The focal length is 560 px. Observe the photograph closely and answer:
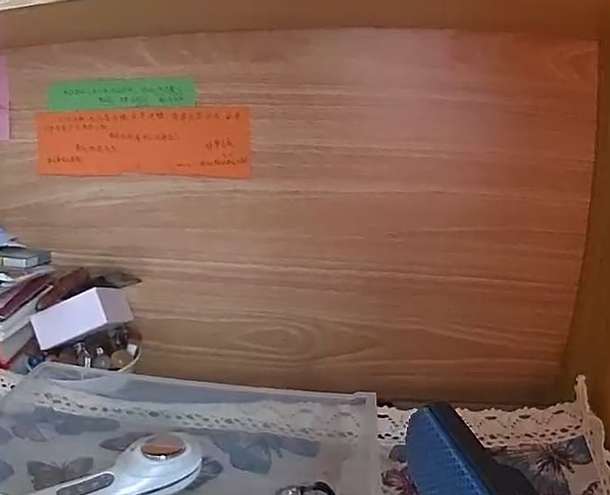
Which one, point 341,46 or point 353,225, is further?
point 353,225

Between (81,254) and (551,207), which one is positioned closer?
(551,207)

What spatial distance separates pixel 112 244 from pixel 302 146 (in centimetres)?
20.4

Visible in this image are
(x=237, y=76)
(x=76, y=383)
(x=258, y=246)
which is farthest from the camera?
(x=258, y=246)

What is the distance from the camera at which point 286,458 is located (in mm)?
421

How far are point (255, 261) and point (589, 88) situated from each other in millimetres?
349

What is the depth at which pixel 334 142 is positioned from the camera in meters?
0.477

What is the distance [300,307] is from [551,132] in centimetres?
28.2

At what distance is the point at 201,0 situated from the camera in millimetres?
293

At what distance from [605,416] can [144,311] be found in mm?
436

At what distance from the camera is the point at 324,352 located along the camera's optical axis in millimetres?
530

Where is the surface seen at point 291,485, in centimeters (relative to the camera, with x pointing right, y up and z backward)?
(-0.5, -17.5, -38.9)

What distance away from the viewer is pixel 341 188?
1.600 feet

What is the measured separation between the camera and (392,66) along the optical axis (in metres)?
0.454

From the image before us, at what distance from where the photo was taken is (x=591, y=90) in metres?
0.444

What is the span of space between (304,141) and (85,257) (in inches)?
9.46

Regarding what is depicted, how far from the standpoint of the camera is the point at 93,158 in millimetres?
493

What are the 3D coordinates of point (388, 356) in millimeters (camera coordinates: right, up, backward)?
(82, -103, -527)

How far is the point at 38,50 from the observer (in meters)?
0.461

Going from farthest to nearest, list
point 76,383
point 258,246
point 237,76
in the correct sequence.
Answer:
point 258,246 > point 237,76 > point 76,383

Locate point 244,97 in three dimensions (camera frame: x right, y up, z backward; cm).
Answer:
(-5.0, 12.9, -46.9)

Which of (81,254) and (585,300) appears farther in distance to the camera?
(81,254)

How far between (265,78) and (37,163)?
0.236 meters
